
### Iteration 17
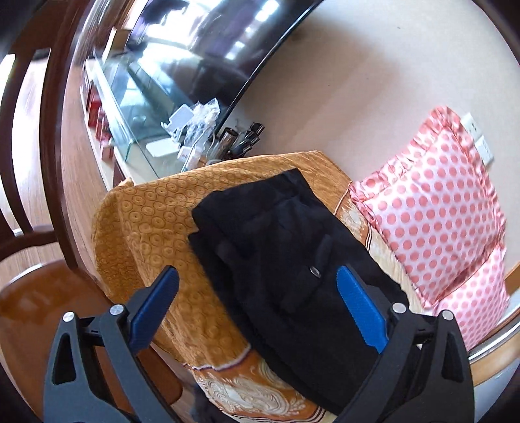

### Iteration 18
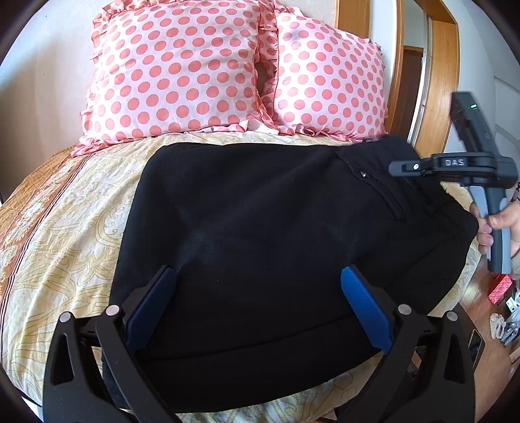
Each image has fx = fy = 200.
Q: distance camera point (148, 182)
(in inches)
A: 5.9 inches
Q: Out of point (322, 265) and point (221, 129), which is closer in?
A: Point (322, 265)
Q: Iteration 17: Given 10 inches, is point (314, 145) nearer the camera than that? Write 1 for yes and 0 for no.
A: 0
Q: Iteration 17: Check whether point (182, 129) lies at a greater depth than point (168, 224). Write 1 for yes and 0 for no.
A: 1
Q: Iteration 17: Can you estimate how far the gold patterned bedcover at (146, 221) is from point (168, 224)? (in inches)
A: 0.7 inches
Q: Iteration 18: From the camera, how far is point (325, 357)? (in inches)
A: 3.0 inches
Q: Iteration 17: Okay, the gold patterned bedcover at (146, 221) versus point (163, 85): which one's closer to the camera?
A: The gold patterned bedcover at (146, 221)
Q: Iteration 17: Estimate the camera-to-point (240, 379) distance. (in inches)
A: 4.1 inches
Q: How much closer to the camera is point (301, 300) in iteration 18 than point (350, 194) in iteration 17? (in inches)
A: 14.3 inches
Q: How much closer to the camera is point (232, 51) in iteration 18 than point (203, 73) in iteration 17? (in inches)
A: 8.8 inches
